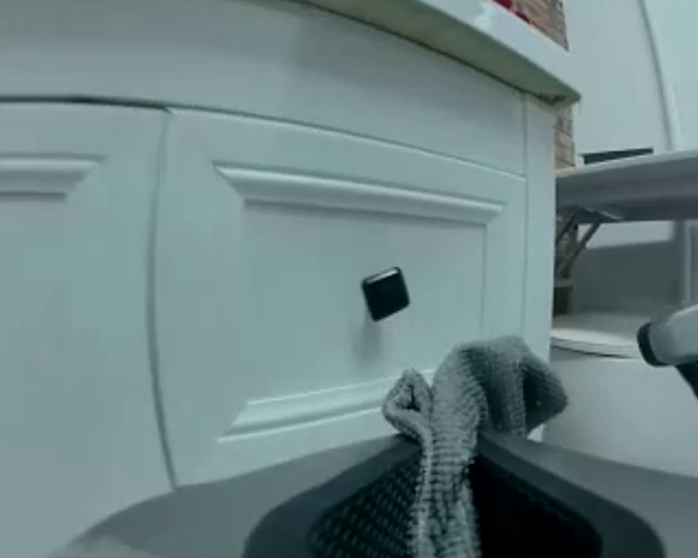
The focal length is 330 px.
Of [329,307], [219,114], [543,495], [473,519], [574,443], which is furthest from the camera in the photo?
[574,443]

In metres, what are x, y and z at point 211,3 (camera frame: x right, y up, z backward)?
(-0.096, 0.169, -0.171)

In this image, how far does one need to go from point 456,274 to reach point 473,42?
19.6cm

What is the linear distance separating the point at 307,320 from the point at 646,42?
1.544 meters

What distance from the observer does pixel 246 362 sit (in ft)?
0.655

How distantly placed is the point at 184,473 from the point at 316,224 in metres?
0.173

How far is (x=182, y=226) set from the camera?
18.1 cm

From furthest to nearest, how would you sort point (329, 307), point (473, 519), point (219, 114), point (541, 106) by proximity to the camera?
point (541, 106)
point (329, 307)
point (219, 114)
point (473, 519)

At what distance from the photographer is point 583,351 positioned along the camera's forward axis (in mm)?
509

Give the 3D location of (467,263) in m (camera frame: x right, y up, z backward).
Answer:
(0.097, 0.012, -0.259)

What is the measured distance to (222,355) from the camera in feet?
0.636

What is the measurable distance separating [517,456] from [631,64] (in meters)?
1.525

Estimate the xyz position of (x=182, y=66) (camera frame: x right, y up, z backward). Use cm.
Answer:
(-10.3, 12.1, -17.1)

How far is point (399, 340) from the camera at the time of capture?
0.241 metres

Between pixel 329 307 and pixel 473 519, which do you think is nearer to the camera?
pixel 473 519

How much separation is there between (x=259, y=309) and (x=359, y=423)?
105mm

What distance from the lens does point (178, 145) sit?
17.4cm

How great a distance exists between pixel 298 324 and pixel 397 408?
0.383 ft

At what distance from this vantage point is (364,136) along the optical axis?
0.709 ft

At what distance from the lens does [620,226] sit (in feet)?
2.863

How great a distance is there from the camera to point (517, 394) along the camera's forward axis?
0.344 ft

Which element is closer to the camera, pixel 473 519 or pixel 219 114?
pixel 473 519

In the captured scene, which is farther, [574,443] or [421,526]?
[574,443]
